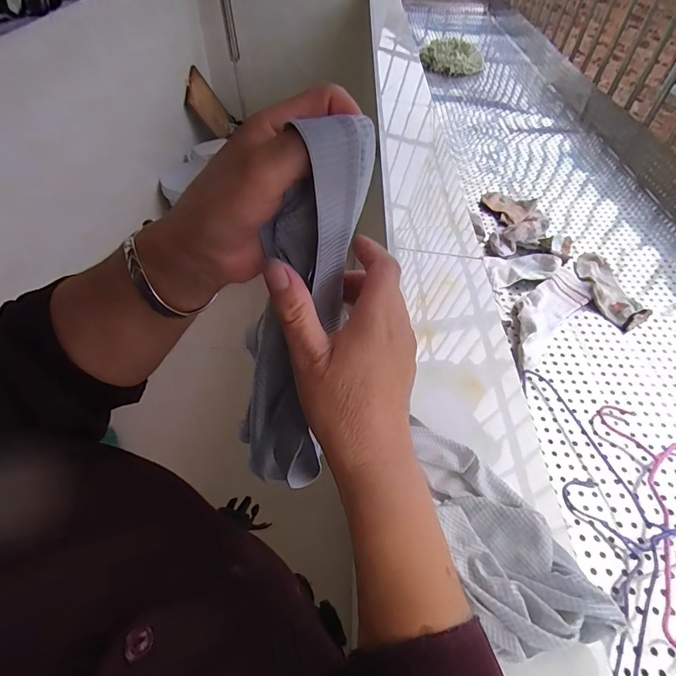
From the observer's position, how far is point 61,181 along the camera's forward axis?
1.021m

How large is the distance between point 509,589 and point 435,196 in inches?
95.81

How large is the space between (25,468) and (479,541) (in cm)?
33.3

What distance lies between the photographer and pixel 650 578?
0.455 m

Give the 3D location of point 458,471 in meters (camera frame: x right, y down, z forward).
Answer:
(0.110, 0.122, 0.366)

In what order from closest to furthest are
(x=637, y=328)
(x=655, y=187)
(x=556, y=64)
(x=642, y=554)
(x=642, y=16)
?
(x=642, y=554) < (x=637, y=328) < (x=655, y=187) < (x=642, y=16) < (x=556, y=64)

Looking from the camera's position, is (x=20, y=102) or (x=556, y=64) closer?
(x=20, y=102)

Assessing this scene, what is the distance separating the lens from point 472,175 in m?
1.167

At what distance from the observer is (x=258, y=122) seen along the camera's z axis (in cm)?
19.5

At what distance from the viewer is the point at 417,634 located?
0.178m

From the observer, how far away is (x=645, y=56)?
41.91 inches

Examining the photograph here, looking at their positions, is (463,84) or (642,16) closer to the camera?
(642,16)

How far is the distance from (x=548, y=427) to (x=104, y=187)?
1.197 metres

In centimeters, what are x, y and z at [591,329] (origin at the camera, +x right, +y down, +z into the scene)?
(44.9, -1.4, 70.6)

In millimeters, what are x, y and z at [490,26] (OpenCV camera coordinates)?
(816, -1663, 2129)

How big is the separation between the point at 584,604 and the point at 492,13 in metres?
2.762

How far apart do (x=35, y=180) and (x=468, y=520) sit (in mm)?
1221

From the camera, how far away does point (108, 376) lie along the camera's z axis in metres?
0.286

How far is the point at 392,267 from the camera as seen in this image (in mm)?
233

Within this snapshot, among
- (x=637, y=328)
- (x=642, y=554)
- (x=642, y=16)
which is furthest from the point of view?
(x=642, y=16)

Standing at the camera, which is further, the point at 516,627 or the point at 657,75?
the point at 657,75

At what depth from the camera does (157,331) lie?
27.2cm

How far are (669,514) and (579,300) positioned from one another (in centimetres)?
37.7
